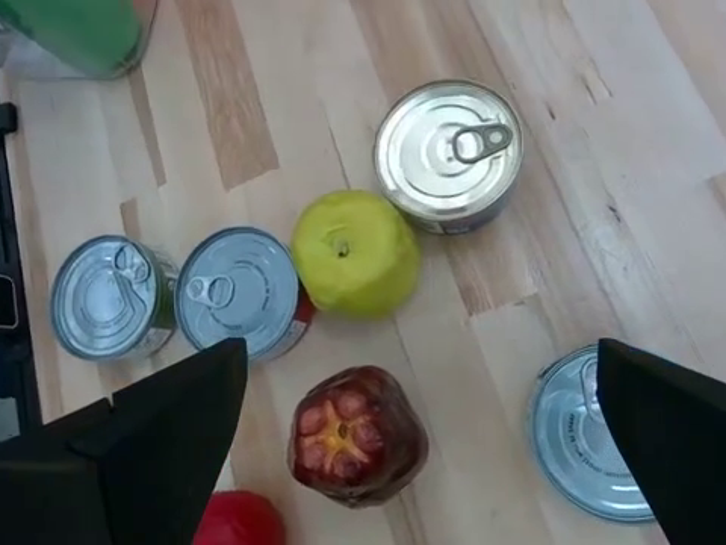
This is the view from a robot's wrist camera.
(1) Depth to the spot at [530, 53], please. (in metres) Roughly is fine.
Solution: 0.32 metres.
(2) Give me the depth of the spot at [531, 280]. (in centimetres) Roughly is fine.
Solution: 30 centimetres.
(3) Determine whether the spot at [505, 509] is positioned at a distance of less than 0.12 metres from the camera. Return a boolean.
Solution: False
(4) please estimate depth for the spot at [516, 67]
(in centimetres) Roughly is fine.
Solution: 32 centimetres.
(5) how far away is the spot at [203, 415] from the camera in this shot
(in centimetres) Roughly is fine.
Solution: 9 centimetres.
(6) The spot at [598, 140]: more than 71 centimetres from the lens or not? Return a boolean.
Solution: False
